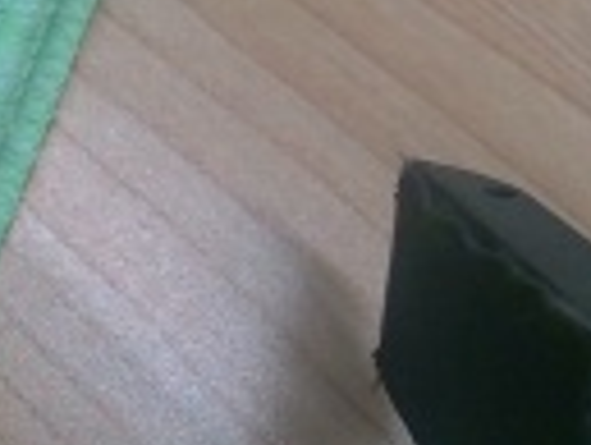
| the stitched hem seen at [48, 61] camera range (cm) | 12.0 |
| the spot at pixel [93, 428] to the stitched hem seen at [48, 61] dist (cm) | 4.5 |
| the spot at pixel [304, 433] / the spot at pixel [34, 181] distance (cm) | 4.2 |
